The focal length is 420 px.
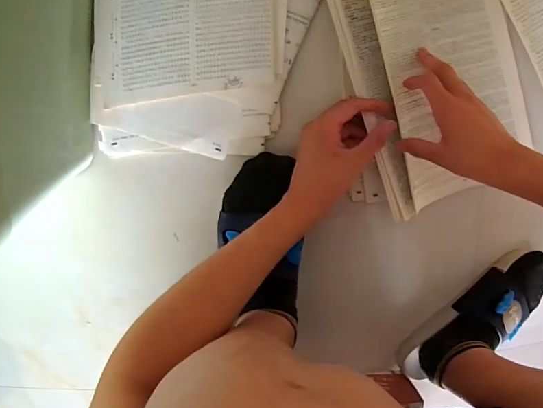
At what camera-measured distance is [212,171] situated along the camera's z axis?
19.96 inches

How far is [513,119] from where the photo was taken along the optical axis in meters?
0.479

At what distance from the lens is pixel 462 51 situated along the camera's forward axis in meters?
0.461

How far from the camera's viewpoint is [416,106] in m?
0.486

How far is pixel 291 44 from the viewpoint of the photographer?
45.9cm

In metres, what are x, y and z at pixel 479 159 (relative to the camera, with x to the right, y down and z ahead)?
(0.191, -0.046, 0.358)

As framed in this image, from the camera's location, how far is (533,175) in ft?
1.012

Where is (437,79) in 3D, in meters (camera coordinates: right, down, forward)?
(0.170, -0.137, 0.413)

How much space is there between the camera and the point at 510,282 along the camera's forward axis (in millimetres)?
512

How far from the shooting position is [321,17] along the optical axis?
45.4 cm

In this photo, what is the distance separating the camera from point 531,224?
1.728 ft
